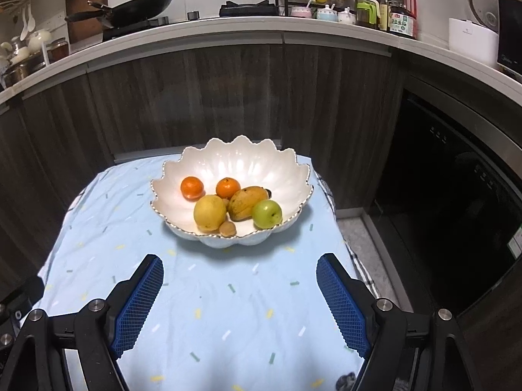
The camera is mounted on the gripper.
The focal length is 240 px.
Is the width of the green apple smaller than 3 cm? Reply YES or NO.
NO
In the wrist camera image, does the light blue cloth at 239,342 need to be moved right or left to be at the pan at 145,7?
left
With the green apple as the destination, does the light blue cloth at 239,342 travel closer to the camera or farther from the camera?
farther
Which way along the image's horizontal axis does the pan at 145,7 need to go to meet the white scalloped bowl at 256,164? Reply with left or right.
right
